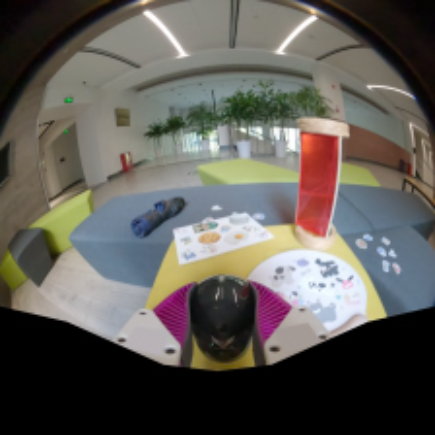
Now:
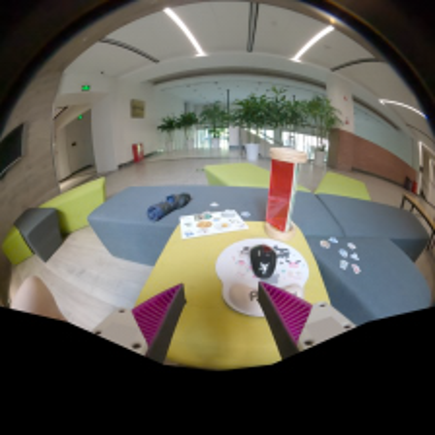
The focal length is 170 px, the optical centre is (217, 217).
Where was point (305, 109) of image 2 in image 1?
[294, 101]
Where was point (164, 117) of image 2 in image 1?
[150, 123]
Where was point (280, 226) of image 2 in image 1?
[320, 229]
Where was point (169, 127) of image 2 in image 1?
[156, 133]
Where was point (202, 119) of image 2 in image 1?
[189, 122]
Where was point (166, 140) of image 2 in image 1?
[154, 147]
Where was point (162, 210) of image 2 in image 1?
[150, 222]
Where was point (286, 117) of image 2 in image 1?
[276, 111]
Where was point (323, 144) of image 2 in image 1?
hidden
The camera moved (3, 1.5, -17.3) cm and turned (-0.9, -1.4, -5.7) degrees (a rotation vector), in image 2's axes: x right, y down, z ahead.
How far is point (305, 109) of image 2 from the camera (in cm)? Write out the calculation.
In image 1: (294, 101)
Lens distortion: too large to triangulate
Estimated depth ≈ 322.2 cm
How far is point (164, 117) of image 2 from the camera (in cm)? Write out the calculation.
In image 1: (150, 123)
Lens distortion: too large to triangulate
Estimated depth ≈ 585.8 cm
